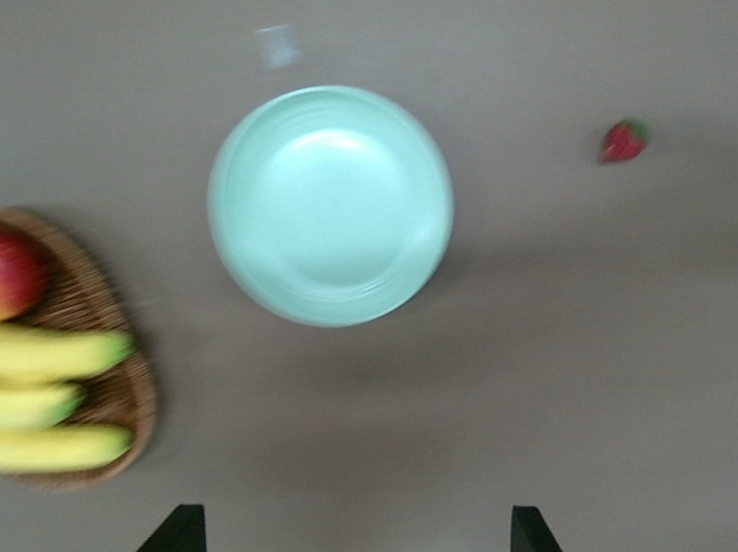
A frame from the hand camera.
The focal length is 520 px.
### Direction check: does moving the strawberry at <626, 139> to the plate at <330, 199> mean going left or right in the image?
Left.

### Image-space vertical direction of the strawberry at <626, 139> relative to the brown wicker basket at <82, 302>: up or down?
Up.

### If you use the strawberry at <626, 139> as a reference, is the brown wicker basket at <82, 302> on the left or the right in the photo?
Left.

